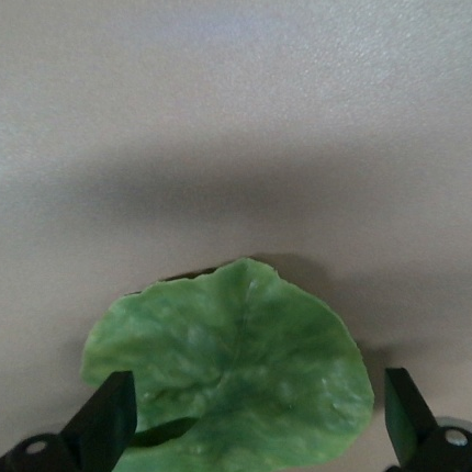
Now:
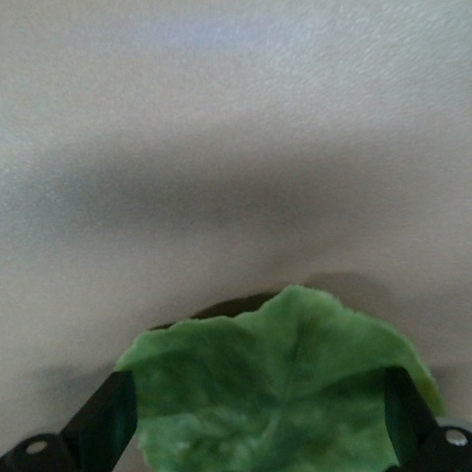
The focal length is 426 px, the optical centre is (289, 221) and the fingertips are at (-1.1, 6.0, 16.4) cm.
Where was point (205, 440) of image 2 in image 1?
[168, 391]
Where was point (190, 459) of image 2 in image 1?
[154, 405]
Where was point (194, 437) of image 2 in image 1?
[159, 388]
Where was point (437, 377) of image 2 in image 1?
[364, 349]
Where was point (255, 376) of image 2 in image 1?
[211, 334]
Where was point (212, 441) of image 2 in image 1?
[174, 392]
